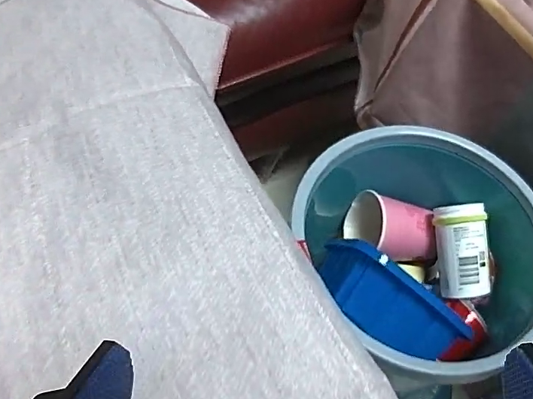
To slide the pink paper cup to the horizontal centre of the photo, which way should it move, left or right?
Left
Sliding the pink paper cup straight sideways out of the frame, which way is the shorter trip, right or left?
Right
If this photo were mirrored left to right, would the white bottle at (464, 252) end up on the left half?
Yes
